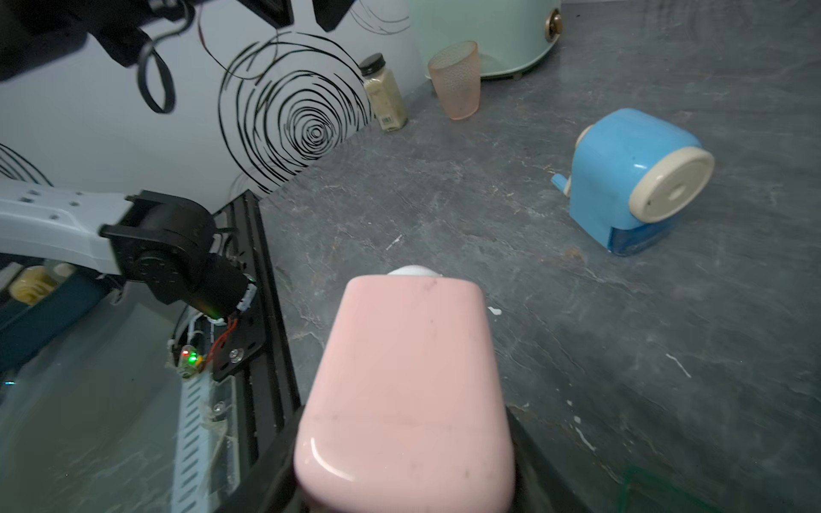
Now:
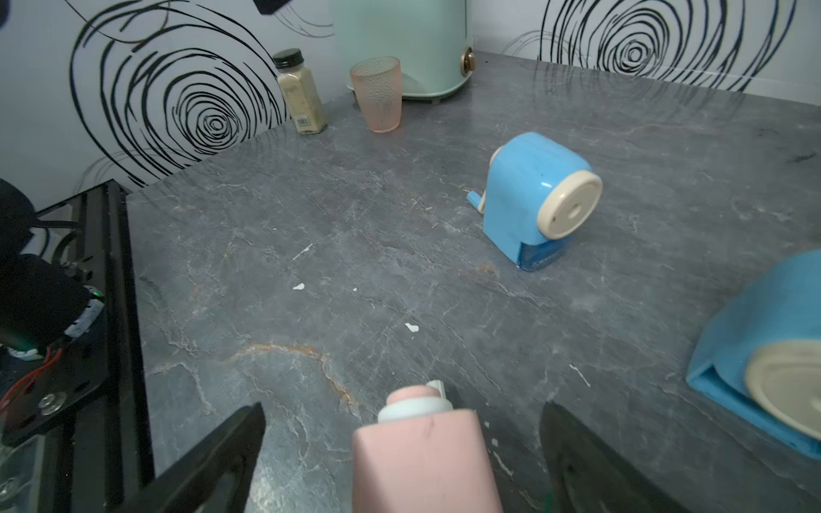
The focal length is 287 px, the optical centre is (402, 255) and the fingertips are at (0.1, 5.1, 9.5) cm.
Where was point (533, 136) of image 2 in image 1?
[628, 111]
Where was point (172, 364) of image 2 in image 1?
[305, 333]
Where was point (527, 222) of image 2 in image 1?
[617, 207]
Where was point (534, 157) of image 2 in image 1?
[627, 136]
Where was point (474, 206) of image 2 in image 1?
[560, 189]
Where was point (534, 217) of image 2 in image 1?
[625, 202]
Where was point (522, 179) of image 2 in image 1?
[612, 162]
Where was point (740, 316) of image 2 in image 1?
out of view
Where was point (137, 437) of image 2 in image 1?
[288, 383]
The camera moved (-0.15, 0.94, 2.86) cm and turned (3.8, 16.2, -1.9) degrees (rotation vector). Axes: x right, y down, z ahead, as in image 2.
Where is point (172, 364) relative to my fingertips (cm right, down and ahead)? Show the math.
Match in image 1: (305, 333)
Lens distortion: small
Corrected for the turn = (305, 333) rotated by (-3.8, -16.2, 1.9) degrees = (195, 363)
Disparity in x = 195 − 172 = 23 px
Pixels from centre = 195 − 402 = -207 px
Depth = (focal length × move right − pixels from centre × move ahead) / disparity = (287 × (-0.15) − (-207) × 2.86) / 23 = (-43.05 − (-592.02)) / 23 = 548.97 / 23 = 23.9 cm
Right of the camera ≈ -19.2 cm
Down from the camera ≈ 8.5 cm
From the fingertips = (right, down, depth) − fingertips = (-19.2, 8.5, 23.9) − (0.1, 5.1, 9.5) = (-19.3, 3.4, 14.4) cm
Between the fingers? no
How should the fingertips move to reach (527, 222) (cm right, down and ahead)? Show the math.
Match in image 1: (617, 207)
Lens distortion: small
Corrected for the turn = (617, 207) rotated by (-3.8, -16.2, 1.9) degrees = (510, 237)
Disparity in x = 510 − 527 = -17 px
Pixels from centre = 510 − 402 = 108 px
Depth = (focal length × move right − pixels from centre × move ahead) / disparity = (287 × (-0.15) − 108 × 2.86) / (-17) = (-43.05 − 308.88) / (-17) = -351.93 / (-17) = 20.7 cm
Right of the camera ≈ 9.0 cm
Down from the camera ≈ -2.2 cm
From the fingertips = (right, down, depth) − fingertips = (9.0, -2.2, 20.7) − (0.1, 5.1, 9.5) = (8.9, -7.3, 11.2) cm
Between the fingers? no
